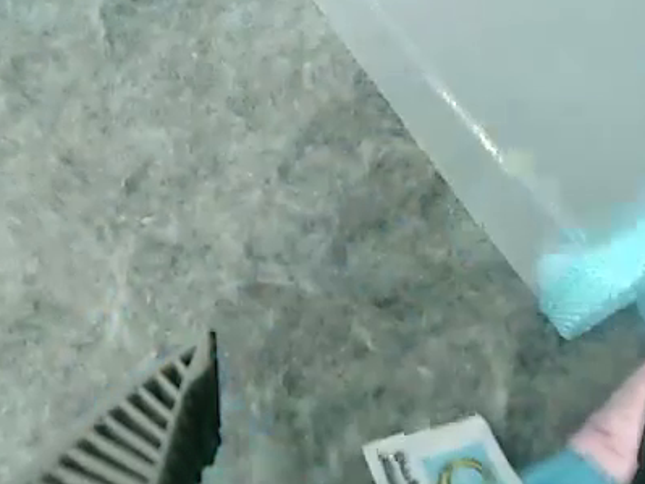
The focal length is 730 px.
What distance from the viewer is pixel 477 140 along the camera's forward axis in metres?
0.178

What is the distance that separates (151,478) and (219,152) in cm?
11.1

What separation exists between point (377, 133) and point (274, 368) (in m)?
0.063

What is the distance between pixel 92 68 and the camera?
0.669ft

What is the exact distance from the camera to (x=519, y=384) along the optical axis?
0.525 feet

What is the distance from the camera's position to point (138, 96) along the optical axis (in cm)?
19.8

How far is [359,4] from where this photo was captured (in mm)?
195

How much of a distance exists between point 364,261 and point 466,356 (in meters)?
0.032

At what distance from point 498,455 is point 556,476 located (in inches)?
0.47

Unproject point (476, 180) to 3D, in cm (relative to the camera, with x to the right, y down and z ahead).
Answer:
(3.7, -1.5, 17.5)

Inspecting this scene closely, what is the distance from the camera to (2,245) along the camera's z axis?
0.629 feet

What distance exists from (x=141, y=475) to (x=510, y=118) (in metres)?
0.125

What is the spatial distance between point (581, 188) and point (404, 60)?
0.054 m

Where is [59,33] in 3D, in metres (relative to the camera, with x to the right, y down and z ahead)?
(-0.077, -0.061, 0.210)

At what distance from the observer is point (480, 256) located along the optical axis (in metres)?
0.170

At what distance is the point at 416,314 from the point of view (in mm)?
168

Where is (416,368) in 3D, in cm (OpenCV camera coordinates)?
(2.1, 2.8, 16.5)

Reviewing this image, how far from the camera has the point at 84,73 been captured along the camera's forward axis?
0.204 meters
